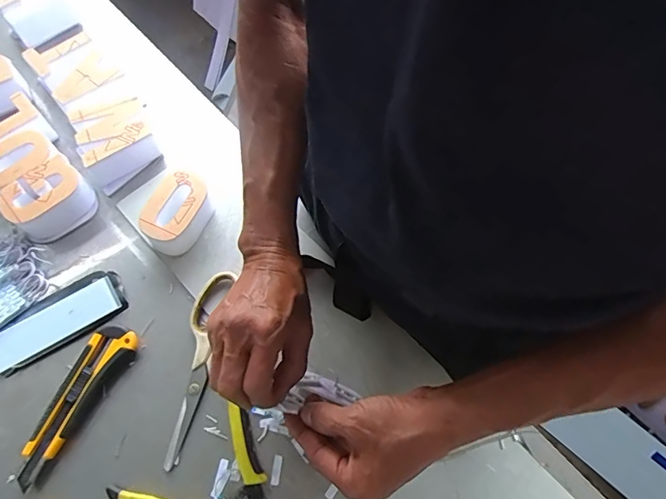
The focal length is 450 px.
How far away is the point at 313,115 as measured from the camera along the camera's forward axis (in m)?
0.333

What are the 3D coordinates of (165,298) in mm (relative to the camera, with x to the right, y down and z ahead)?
(-180, 53, 482)

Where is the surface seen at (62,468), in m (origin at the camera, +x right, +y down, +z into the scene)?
(-0.251, 0.202, 0.413)

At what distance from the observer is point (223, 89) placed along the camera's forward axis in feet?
4.974

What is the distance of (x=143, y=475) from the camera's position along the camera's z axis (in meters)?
0.415

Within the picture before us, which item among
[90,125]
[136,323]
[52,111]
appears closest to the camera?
[136,323]

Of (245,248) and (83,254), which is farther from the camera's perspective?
(83,254)

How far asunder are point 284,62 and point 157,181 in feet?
0.809

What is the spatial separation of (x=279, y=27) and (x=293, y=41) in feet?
0.052

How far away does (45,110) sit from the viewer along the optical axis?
59.5 centimetres

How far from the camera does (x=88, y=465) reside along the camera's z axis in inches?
16.33

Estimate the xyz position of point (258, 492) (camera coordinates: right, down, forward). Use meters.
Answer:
(-0.068, 0.219, 0.409)

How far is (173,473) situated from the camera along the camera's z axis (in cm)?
41.7

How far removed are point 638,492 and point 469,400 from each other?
3.734 feet

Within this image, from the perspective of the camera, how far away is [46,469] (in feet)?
1.336

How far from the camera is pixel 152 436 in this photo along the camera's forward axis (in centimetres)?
43.2

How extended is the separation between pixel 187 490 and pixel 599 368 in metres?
0.356

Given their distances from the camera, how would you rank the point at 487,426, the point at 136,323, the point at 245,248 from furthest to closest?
the point at 136,323
the point at 245,248
the point at 487,426

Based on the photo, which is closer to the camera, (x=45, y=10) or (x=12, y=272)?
(x=12, y=272)

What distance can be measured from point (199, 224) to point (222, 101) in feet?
3.655

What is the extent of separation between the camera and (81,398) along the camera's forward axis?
42.2 cm

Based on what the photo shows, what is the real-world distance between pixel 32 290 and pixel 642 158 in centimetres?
54.0

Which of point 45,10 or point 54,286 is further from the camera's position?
point 45,10
